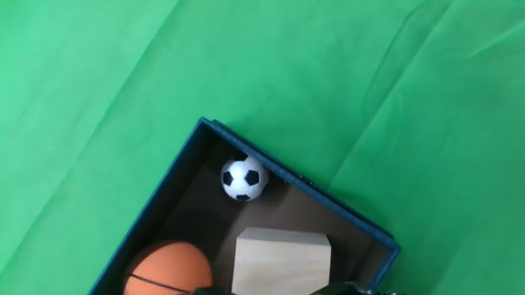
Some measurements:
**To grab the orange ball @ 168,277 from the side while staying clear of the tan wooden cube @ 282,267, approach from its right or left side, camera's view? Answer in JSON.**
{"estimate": "left"}

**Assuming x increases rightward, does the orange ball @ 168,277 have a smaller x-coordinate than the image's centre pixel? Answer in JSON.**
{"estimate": "yes"}

